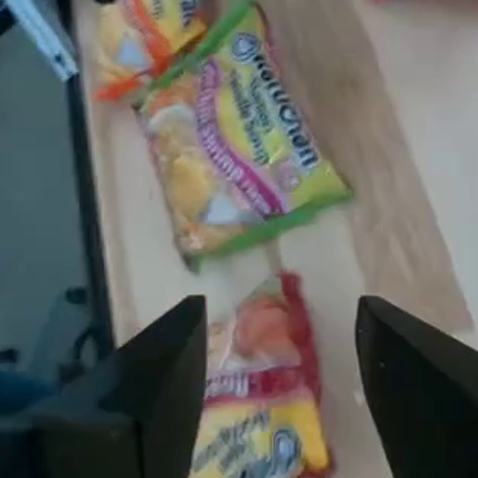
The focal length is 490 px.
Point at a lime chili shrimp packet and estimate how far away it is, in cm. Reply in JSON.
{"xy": [248, 174], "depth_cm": 29.7}
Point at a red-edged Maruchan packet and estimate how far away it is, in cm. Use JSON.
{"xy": [260, 458], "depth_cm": 24.4}
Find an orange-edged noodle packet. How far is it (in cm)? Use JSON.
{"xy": [156, 22], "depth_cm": 35.5}
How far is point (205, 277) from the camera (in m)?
0.323
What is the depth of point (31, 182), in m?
1.781
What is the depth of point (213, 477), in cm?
25.8
